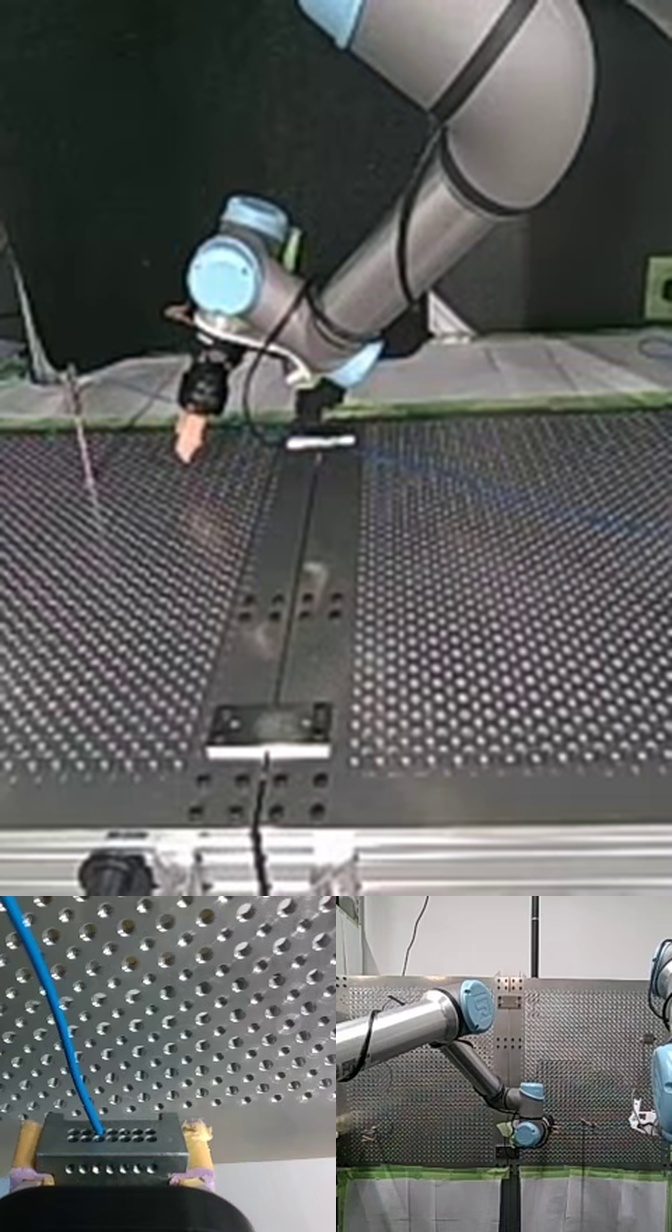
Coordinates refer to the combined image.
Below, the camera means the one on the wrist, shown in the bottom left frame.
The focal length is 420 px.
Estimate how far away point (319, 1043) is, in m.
0.261
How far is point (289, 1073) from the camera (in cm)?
27.6
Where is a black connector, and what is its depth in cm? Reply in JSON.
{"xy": [111, 1154], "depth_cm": 10.7}
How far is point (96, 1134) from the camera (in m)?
0.115
